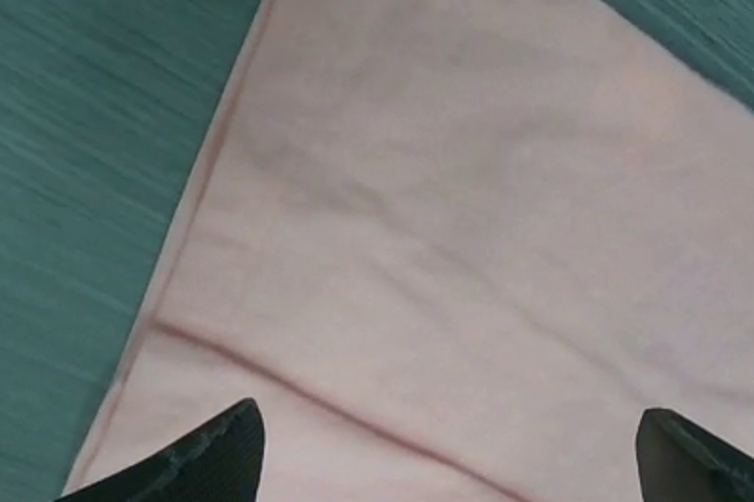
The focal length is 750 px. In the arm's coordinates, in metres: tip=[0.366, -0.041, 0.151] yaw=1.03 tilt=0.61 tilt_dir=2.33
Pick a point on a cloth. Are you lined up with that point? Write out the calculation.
Cloth: pixel (485, 232)
Spot straight below the gripper: (388, 277)
Error right in the picture ≈ 0.037 m
Error up in the picture ≈ 0.016 m
Picture right, in the arm's axes = (cos(yaw), sin(yaw)) = (cos(1.03), sin(1.03)) = (0.515, 0.857)
Picture up, in the arm's axes = (-sin(yaw), cos(yaw)) = (-0.857, 0.515)
Move = error right × picture right + error up × picture up = 0.037 × (0.515, 0.857) + 0.016 × (-0.857, 0.515) = (0.005, 0.040) m
New position = tip + move = (0.366, -0.041) + (0.005, 0.040) = (0.371, -0.001) m
Distance to move = √(0.005² + 0.040²) = 0.040 m
Lined up (within 0.02 m)? 0.040 ≥ 0.02, so no
